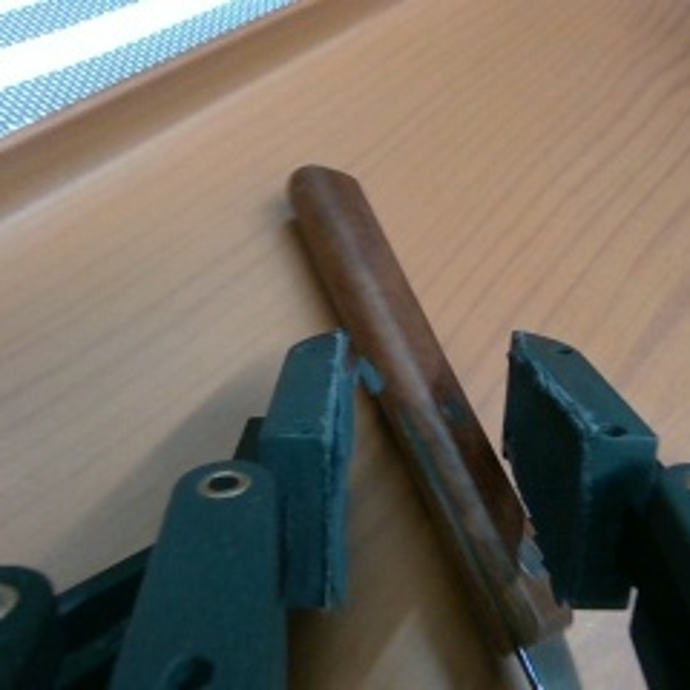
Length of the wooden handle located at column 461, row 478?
8.8 centimetres.
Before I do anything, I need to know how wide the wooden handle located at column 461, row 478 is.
1.3 centimetres.
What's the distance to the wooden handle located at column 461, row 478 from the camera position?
9.1 centimetres.
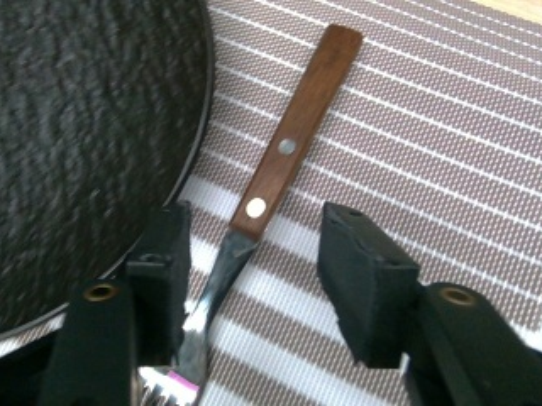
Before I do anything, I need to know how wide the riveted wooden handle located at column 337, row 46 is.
1.3 centimetres.
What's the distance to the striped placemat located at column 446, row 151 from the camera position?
14.7 centimetres.
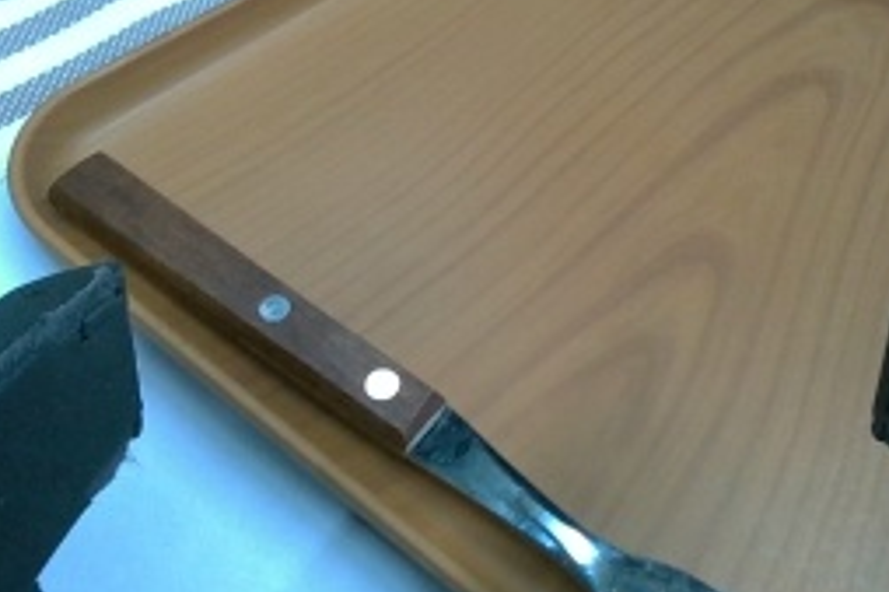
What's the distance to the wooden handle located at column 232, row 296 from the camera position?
15.0 centimetres.
